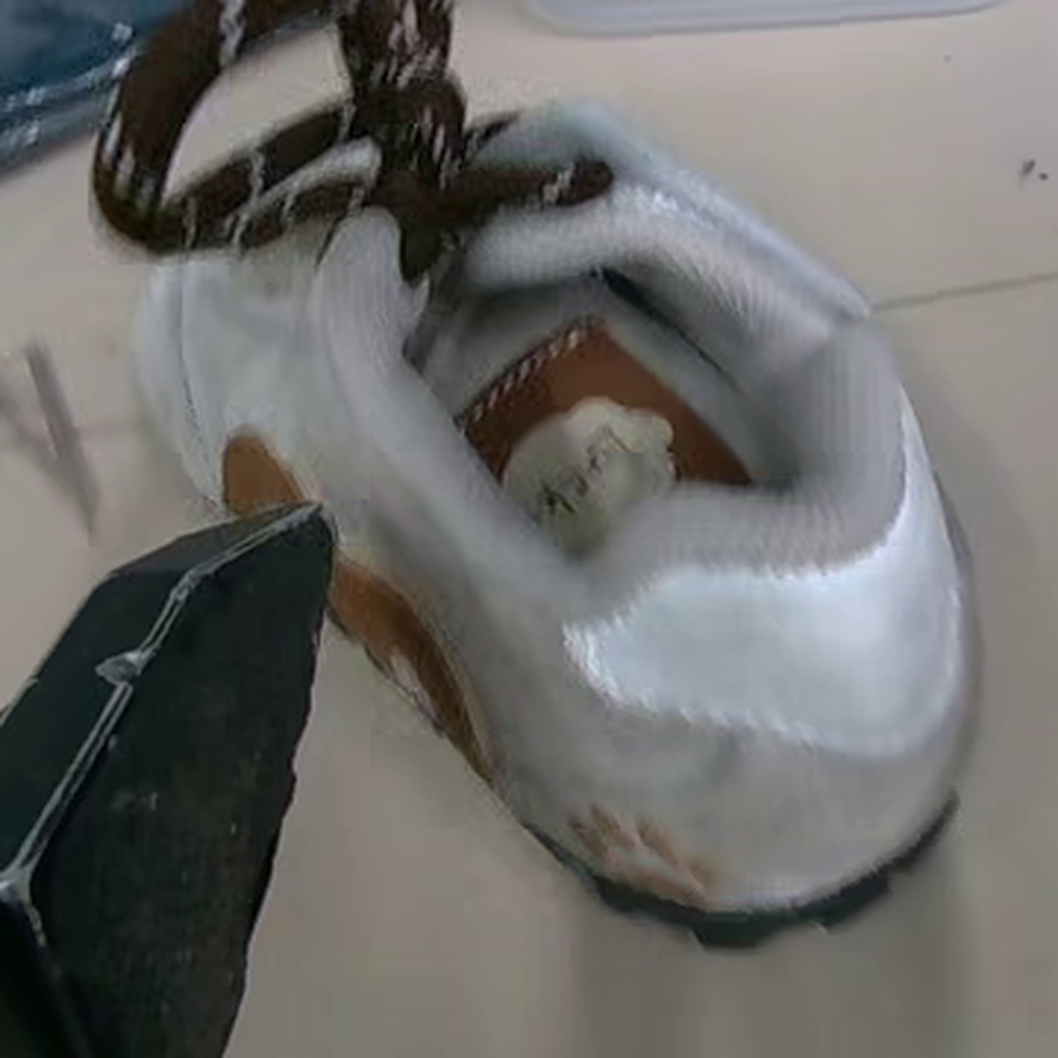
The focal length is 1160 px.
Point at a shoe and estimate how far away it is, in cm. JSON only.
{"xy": [603, 433], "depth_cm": 13.1}
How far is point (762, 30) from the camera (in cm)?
27.9
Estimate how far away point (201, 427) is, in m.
0.161
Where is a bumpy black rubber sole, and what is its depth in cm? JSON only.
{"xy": [715, 927], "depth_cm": 13.4}
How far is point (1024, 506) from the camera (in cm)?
17.3
